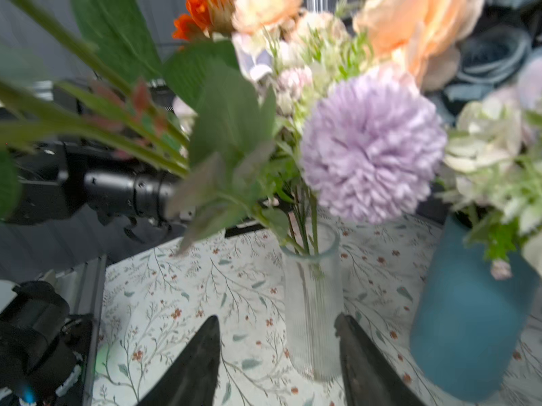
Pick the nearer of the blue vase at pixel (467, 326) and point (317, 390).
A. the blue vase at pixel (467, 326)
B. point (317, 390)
A
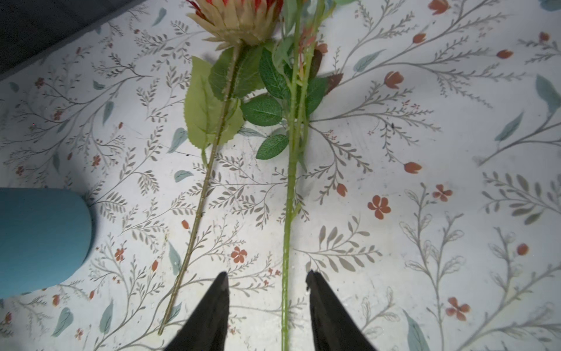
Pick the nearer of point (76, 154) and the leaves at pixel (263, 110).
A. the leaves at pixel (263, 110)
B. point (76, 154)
A
